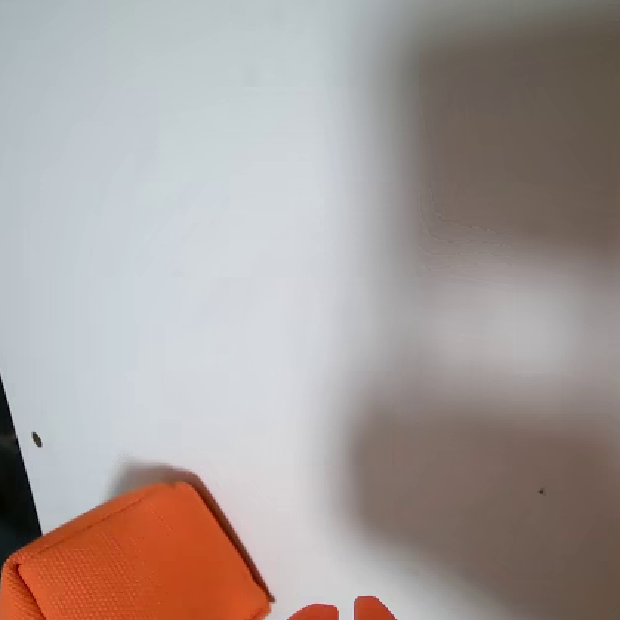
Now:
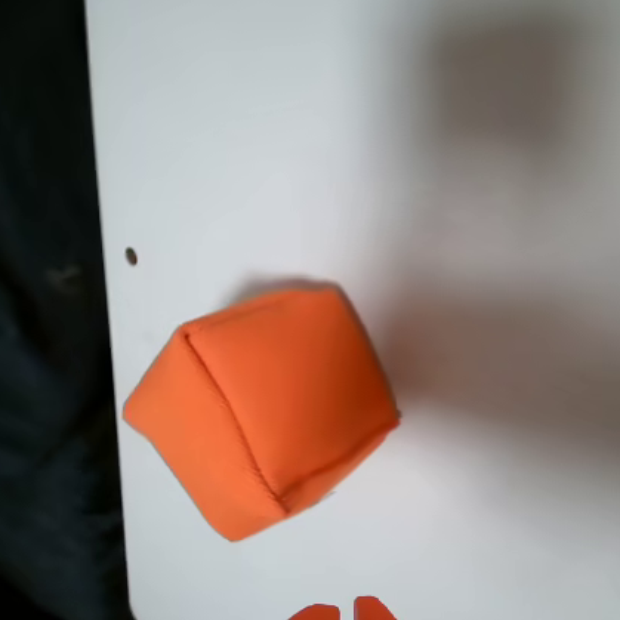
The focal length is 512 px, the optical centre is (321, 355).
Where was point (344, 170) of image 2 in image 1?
[178, 373]
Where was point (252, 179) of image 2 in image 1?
[110, 377]
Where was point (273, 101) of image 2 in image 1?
[110, 311]
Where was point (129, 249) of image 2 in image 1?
[34, 433]
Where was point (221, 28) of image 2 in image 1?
[59, 250]
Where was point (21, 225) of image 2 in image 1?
out of view
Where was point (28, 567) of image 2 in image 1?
out of view
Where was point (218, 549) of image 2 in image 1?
out of view
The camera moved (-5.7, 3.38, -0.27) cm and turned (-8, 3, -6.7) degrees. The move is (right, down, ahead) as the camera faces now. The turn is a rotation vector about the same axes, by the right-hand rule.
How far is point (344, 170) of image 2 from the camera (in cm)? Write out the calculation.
Match in image 1: (178, 373)
Lens distortion: small
With the camera's turn undone = (178, 373) rotated by (8, -3, 6.7) degrees = (151, 282)
Disparity in x = 151 - 344 = -193 px
Pixels from centre = 151 - 321 = -170 px
Depth = (focal length × move right - pixels from centre × move ahead) / disparity = (512 × (-5.7) - (-170) × (-0.27)) / (-193) = (-2918.4 - 45.9) / (-193) = -2964.3 / (-193) = 15.4 cm
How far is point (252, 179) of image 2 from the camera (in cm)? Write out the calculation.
Match in image 1: (110, 377)
Lens distortion: small
With the camera's turn undone = (110, 377) rotated by (8, -3, 6.7) degrees = (79, 278)
Disparity in x = 79 - 252 = -173 px
Pixels from centre = 79 - 321 = -242 px
Depth = (focal length × move right - pixels from centre × move ahead) / disparity = (512 × (-5.7) - (-242) × (-0.27)) / (-173) = (-2918.4 - 65.34) / (-173) = -2983.74 / (-173) = 17.2 cm
